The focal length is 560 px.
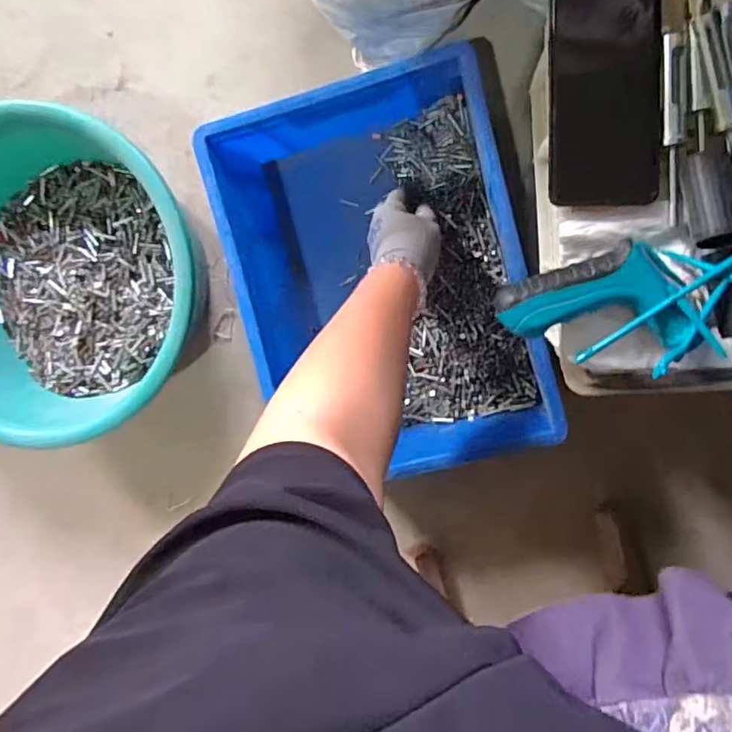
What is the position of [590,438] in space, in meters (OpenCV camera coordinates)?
(0.293, 0.092, 0.708)

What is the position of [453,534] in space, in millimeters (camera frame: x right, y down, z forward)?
(119, 216, 748)

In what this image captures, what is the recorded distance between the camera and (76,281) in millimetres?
737

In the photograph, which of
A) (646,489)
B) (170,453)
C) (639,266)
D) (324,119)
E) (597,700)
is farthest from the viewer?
(170,453)

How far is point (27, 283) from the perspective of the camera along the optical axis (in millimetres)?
753

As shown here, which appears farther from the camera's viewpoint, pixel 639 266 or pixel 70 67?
pixel 70 67

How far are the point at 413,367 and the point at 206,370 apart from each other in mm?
283

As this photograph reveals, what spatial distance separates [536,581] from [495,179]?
0.509m

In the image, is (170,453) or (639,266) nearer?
(639,266)

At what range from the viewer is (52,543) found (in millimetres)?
977

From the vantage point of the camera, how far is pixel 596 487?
706 millimetres

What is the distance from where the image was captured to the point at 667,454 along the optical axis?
683 millimetres

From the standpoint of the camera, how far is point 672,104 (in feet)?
1.154

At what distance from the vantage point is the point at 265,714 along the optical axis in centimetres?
15.1

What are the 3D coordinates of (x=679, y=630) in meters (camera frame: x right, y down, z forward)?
(0.159, 0.132, 0.282)

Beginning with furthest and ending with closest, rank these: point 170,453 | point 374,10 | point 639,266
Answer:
1. point 170,453
2. point 374,10
3. point 639,266

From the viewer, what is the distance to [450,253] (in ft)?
2.114

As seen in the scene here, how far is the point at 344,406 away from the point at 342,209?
0.411 m

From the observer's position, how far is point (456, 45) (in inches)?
19.73

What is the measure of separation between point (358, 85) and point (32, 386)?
20.63 inches

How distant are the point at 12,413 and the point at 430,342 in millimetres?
494

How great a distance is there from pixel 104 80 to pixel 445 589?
799 mm

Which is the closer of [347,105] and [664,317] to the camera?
[664,317]
